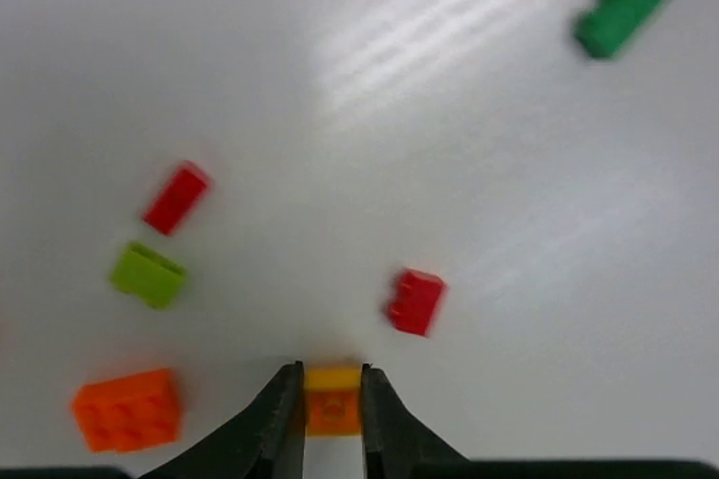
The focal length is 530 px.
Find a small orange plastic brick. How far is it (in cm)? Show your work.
Location: (125, 414)
Opposite edges: (79, 424), (177, 403)
Apparent size = sqrt((177 - 79)**2 + (424 - 403)**2) = 100 px
Actual size ~ 2.5 cm
Distance from the camera = focal length * actual size / apparent size = 530 * 2.5 / 100 = 13.2 cm
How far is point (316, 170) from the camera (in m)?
0.13
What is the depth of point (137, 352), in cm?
14.0
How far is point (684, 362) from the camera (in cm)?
17.3
